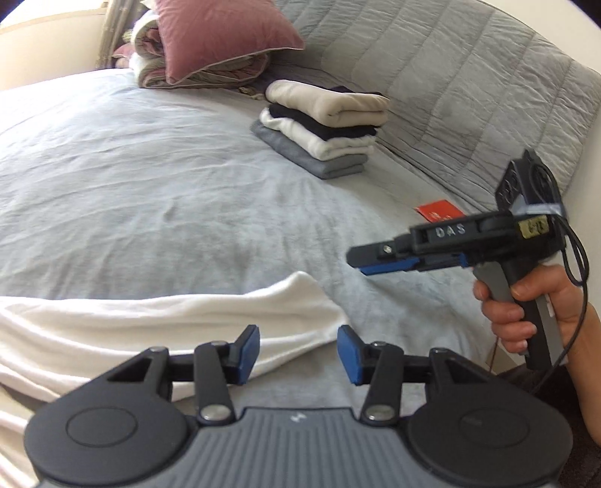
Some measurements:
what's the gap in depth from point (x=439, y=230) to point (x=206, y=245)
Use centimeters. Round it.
7
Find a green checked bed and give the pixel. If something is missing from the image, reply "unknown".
unknown
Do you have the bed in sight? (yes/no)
Yes.
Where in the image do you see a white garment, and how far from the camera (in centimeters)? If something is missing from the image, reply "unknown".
(x=157, y=330), 16 cm
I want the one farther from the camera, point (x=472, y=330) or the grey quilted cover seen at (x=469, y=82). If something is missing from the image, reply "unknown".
grey quilted cover seen at (x=469, y=82)
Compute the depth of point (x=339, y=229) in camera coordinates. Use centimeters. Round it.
35
